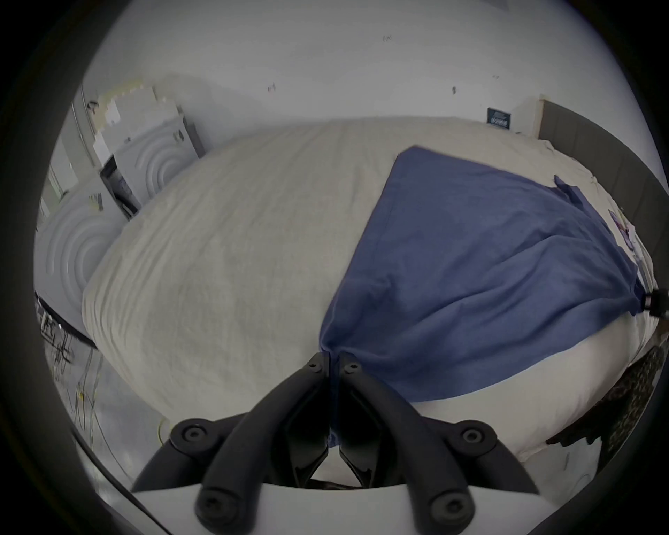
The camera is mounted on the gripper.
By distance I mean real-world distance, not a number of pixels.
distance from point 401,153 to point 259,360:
0.439 m
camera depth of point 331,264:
0.206 m
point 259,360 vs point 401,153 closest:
point 259,360
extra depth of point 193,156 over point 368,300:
0.746 m
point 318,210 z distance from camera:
0.271 m
